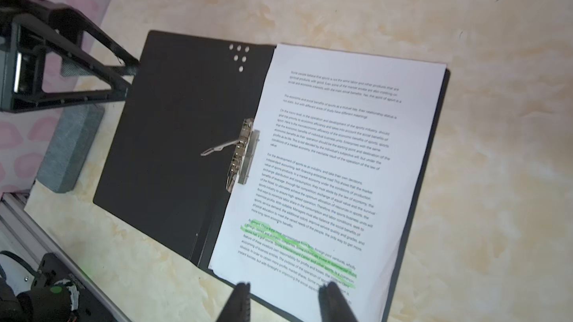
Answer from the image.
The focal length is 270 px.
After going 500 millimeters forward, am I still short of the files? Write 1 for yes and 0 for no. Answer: 0
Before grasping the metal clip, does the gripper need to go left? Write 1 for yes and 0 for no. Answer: 1
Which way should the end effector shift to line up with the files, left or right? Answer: Right.
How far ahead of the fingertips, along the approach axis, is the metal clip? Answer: Around 261 millimeters.
